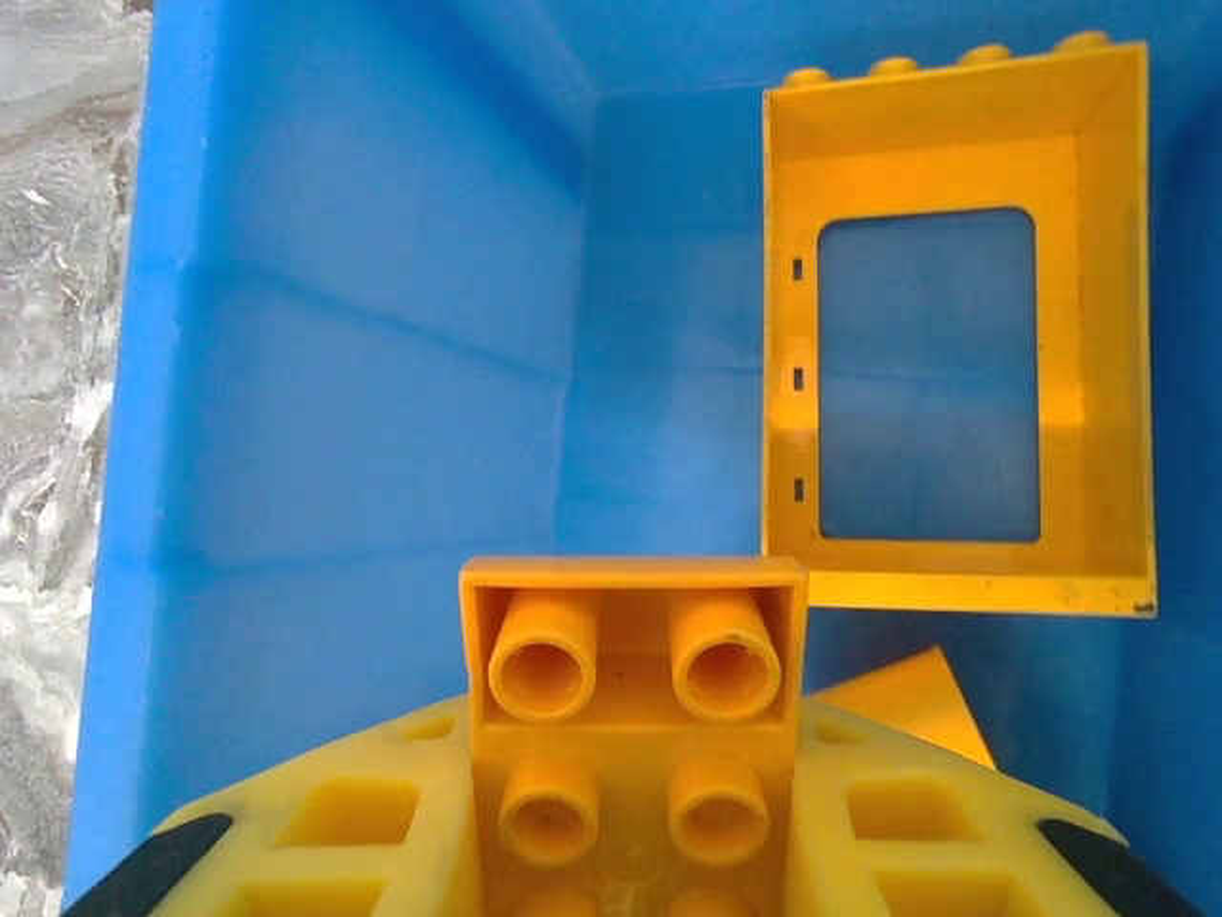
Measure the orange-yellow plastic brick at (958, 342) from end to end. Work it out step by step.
Physical size: about 9.7 cm
Endpoints: (958, 62), (958, 608)
Size in pixels = 608 - 62 = 546 px
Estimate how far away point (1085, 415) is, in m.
0.149
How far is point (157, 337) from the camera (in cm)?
9.0
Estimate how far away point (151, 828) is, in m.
0.091
